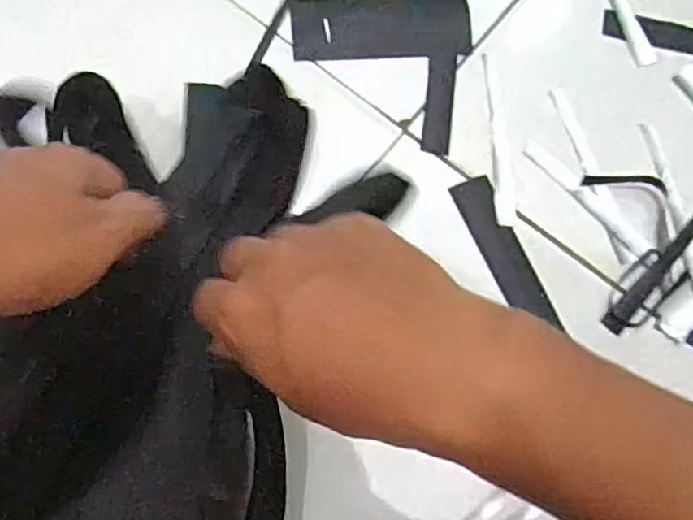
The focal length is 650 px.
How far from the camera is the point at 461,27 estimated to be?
20.54 inches

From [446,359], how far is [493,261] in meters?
0.264

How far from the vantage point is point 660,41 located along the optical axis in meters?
0.532

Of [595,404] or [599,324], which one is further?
[599,324]

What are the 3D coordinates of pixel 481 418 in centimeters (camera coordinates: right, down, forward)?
(4.3, 5.2, 21.7)

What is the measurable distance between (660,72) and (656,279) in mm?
165

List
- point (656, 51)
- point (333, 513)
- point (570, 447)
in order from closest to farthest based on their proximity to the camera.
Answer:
point (570, 447)
point (333, 513)
point (656, 51)

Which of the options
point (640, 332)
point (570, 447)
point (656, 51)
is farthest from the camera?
point (656, 51)

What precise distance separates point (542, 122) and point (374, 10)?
0.516 ft

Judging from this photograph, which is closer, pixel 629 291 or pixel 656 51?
pixel 629 291

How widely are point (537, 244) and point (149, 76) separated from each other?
31.3 cm

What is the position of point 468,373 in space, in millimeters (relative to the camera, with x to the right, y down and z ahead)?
(39, 38, 219)

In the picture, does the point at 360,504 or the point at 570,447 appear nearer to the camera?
the point at 570,447

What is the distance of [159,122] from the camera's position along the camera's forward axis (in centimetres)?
47.4

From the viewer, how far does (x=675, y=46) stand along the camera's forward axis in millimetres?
531

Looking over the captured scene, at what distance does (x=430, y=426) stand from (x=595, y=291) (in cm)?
29.5

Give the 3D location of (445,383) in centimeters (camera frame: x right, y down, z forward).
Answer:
(3.2, 4.1, 21.9)

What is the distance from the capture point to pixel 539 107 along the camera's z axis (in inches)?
19.87

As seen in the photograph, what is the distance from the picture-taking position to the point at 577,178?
1.605ft

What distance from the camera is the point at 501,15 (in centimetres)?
52.5

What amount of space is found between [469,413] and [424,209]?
26.6cm

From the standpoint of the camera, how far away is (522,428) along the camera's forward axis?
216 millimetres

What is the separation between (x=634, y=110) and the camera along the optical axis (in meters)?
0.516
